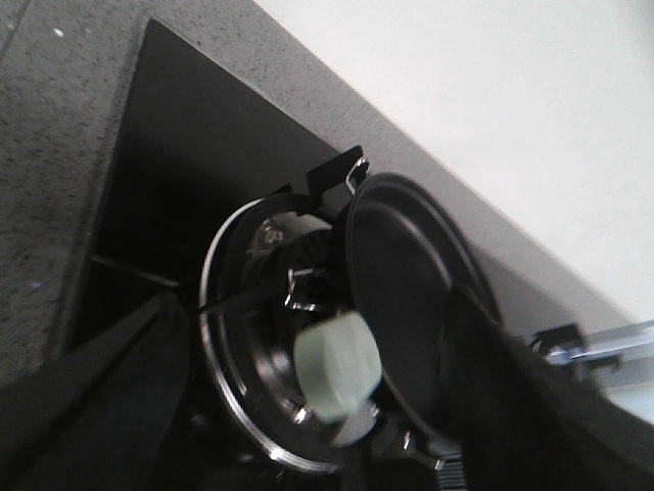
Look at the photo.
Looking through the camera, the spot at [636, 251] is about 86.9 cm away.
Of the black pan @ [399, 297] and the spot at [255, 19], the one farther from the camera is the spot at [255, 19].
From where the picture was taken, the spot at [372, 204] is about 32.3 cm away.
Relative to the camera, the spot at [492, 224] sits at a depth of 67.7 cm.
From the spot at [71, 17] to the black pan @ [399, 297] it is 25.3 cm.
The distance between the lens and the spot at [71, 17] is 29.0 cm.
